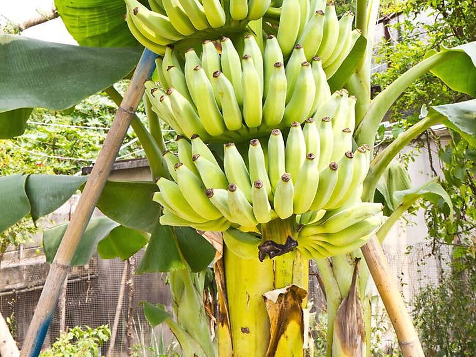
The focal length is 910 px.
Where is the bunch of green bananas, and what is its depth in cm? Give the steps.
Location: (275, 187)
Endpoints: (158, 189), (362, 186)
Size in the image = sqrt((362 - 158)^2 + (189 - 186)^2) = 204 px
Actual size ≈ 32.1 cm
Distance = focal length * actual size / size in the image = 910 * 32.1 / 204 = 143.2 cm
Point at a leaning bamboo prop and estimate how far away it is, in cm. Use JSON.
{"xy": [406, 339], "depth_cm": 190.7}
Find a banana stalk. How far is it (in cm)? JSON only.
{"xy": [262, 342], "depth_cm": 159.4}
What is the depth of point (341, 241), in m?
1.496
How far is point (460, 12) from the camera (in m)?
3.980
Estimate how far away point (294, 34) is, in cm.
152.5
